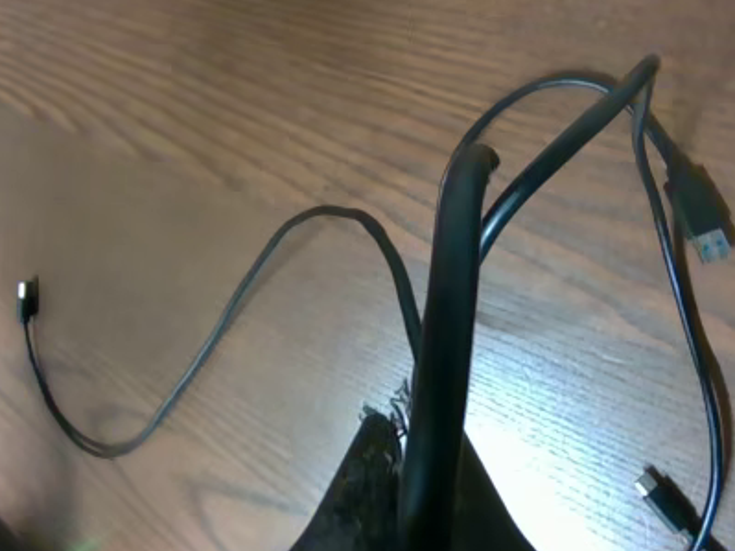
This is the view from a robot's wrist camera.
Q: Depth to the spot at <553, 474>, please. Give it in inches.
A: Roughly 11.9 inches
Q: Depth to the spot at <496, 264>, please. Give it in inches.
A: Roughly 12.1 inches
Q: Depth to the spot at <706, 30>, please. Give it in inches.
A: Roughly 9.8 inches
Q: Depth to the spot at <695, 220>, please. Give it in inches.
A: Roughly 10.0 inches
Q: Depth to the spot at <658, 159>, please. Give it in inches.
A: Roughly 10.4 inches
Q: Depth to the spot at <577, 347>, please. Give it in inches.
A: Roughly 11.4 inches
